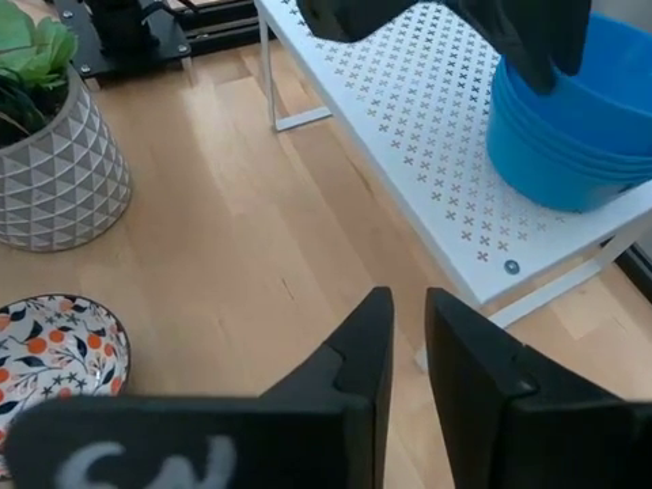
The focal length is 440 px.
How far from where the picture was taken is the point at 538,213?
0.916ft

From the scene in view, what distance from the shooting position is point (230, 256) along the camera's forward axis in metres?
0.436

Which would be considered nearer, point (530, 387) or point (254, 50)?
point (530, 387)

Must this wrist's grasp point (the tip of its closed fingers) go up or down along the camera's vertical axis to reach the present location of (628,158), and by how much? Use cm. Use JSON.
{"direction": "up", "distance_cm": 6.6}

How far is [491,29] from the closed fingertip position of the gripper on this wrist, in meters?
0.166

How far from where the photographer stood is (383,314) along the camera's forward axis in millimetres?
87

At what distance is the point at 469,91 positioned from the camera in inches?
13.59

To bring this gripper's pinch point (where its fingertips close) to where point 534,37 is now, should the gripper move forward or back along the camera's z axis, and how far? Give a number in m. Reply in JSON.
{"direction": "forward", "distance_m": 0.091}

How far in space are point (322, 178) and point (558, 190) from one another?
0.279m

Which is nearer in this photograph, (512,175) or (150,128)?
(512,175)

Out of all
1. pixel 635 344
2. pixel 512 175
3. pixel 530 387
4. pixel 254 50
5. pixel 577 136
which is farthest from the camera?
pixel 254 50

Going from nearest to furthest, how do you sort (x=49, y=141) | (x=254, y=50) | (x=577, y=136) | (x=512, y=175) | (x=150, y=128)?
(x=577, y=136)
(x=512, y=175)
(x=49, y=141)
(x=150, y=128)
(x=254, y=50)

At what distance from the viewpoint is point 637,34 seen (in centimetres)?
26.6

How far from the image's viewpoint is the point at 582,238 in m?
0.268

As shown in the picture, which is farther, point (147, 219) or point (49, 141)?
point (147, 219)

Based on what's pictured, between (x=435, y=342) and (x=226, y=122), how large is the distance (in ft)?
1.622

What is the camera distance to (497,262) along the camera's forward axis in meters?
0.257

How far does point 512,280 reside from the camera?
0.251 meters

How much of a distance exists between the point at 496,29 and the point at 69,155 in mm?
327

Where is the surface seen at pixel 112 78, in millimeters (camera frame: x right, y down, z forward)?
(-257, -201, 556)

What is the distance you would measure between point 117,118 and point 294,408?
572mm

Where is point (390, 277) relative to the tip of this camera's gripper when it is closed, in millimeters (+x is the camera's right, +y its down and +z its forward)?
(44, 13, 322)

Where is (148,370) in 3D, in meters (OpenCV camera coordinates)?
(-0.145, 0.103, 0.374)

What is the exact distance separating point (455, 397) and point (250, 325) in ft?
1.097

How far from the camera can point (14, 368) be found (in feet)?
1.159

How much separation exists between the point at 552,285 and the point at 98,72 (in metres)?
0.561

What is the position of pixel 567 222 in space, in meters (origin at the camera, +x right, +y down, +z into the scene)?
(0.159, -0.015, 0.275)
